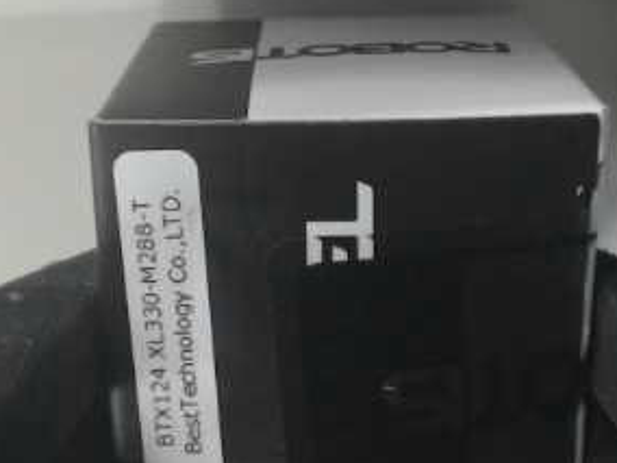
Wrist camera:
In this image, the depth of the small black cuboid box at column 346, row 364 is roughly 14 centimetres.
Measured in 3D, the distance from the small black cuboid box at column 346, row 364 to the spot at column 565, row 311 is 2 centimetres.
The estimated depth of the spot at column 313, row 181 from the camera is 13 centimetres.
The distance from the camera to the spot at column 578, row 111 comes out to 13 centimetres.
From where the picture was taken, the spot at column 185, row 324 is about 14 centimetres away.
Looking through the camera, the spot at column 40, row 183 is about 18 centimetres away.
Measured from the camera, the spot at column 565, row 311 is 13 centimetres away.
